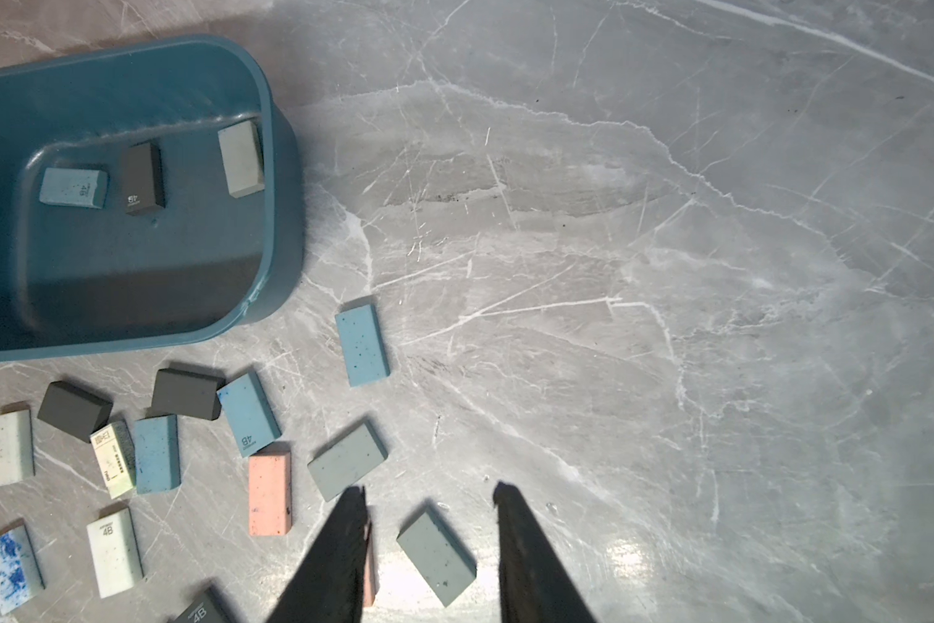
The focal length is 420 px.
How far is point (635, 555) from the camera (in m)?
0.24
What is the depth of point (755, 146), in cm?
25.6
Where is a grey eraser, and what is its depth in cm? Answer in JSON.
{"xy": [356, 455], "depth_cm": 25.7}
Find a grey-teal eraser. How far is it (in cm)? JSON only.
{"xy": [430, 545], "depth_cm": 24.6}
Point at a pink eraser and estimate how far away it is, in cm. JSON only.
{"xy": [269, 488], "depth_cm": 26.1}
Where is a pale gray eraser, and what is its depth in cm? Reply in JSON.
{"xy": [236, 138], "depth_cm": 28.7}
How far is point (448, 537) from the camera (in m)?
0.25
